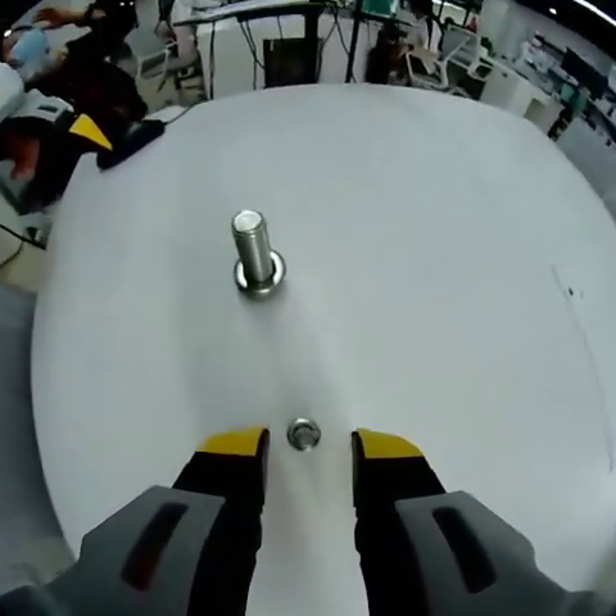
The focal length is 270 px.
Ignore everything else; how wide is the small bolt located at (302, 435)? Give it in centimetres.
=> 2.1cm
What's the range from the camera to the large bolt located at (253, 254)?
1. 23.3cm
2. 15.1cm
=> 2
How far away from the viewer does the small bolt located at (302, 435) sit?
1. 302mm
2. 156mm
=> 2
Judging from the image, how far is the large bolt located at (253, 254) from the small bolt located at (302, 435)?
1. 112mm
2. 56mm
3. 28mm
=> 1
